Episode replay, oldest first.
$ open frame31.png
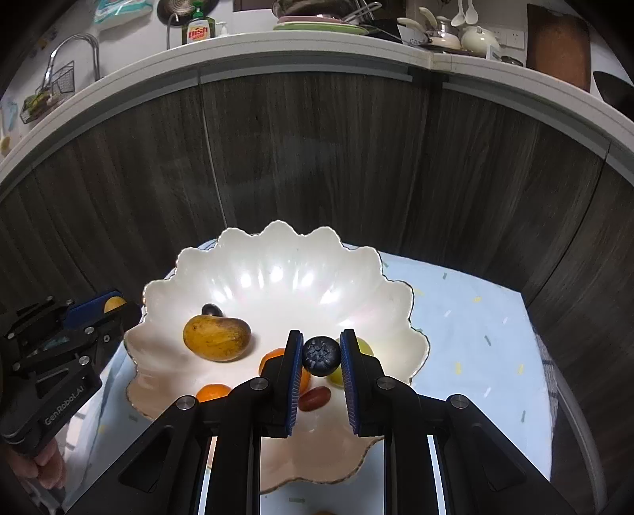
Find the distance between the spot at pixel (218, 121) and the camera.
Approximately 316 mm.
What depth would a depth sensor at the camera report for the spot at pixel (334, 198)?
Approximately 500 mm.
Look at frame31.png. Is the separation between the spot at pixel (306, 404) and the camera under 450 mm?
Yes.
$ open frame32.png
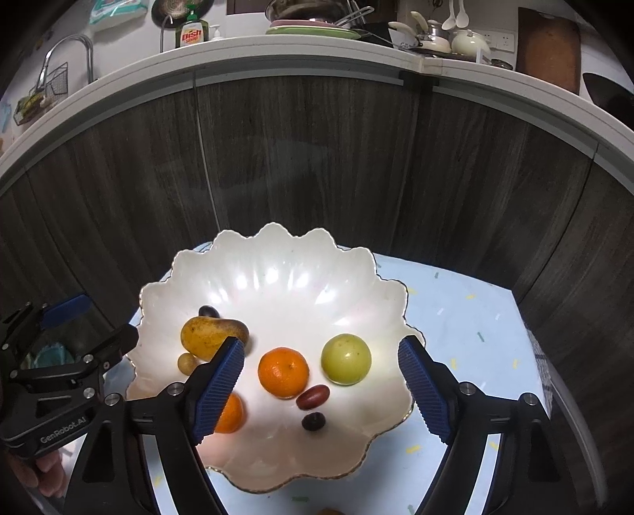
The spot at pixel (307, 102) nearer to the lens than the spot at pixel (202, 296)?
No.
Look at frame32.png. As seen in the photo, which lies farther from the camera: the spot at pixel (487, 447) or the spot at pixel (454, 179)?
The spot at pixel (454, 179).
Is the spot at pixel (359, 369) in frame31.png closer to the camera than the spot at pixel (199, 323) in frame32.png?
Yes.
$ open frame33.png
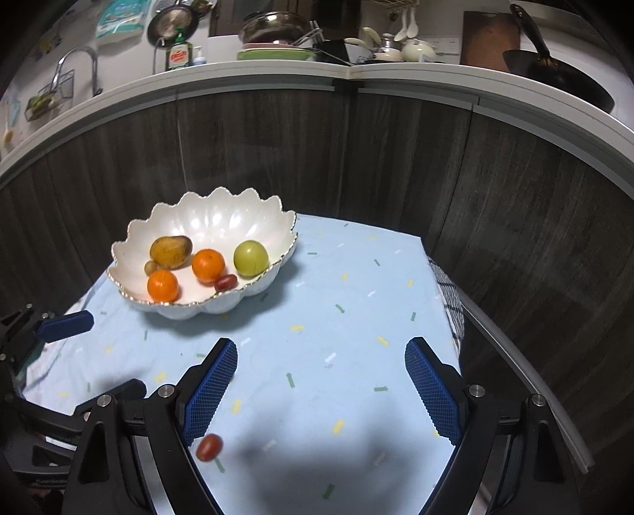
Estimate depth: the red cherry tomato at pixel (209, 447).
Approximately 152 mm.
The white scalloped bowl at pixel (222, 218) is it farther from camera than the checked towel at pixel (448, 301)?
Yes.
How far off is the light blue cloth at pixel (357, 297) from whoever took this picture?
Approximately 315 mm.
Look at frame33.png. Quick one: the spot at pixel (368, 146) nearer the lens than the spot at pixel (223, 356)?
No.
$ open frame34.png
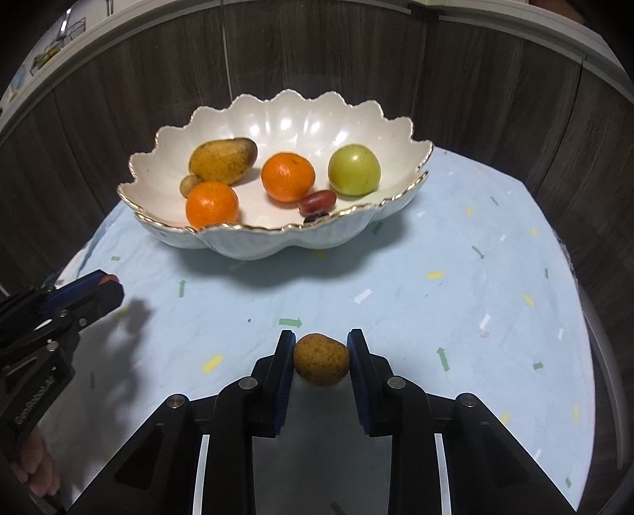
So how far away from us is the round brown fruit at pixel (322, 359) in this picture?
Approximately 98 mm.
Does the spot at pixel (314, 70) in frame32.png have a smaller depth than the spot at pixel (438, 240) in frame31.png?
Yes.
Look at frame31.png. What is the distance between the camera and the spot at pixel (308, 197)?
Approximately 478 mm.
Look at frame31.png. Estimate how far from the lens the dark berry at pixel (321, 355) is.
Approximately 111 mm.
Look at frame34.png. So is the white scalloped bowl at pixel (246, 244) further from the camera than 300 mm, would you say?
No.
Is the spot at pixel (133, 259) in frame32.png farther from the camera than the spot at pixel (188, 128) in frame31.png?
Yes.
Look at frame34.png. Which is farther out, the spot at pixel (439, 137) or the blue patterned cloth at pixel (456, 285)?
The spot at pixel (439, 137).
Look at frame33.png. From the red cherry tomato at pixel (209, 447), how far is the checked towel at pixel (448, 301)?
Approximately 342 mm.
